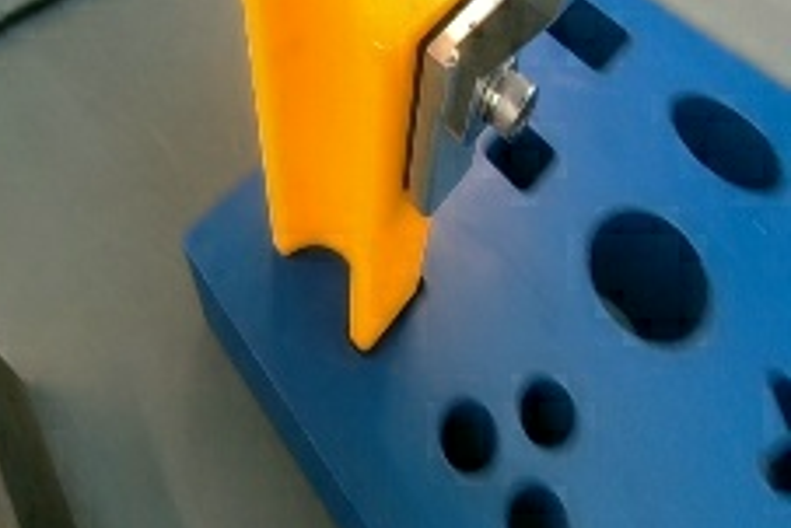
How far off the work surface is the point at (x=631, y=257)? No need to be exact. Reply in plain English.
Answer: It's 29 millimetres up.
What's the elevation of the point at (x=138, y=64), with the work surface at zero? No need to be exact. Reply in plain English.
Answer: It's 0 millimetres up.
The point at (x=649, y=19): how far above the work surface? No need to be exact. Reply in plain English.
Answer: It's 49 millimetres up.
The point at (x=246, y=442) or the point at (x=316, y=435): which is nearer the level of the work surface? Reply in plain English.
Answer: It's the point at (x=246, y=442).
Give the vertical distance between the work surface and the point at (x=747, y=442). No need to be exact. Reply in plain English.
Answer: Its height is 50 millimetres.
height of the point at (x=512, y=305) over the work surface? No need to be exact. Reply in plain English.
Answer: It's 50 millimetres up.
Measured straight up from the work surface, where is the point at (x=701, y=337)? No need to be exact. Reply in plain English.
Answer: It's 50 millimetres up.
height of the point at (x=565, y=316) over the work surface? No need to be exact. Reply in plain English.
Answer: It's 50 millimetres up.
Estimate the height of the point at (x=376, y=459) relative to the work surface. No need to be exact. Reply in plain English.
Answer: It's 50 millimetres up.
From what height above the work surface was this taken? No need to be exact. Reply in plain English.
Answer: It's 221 millimetres up.
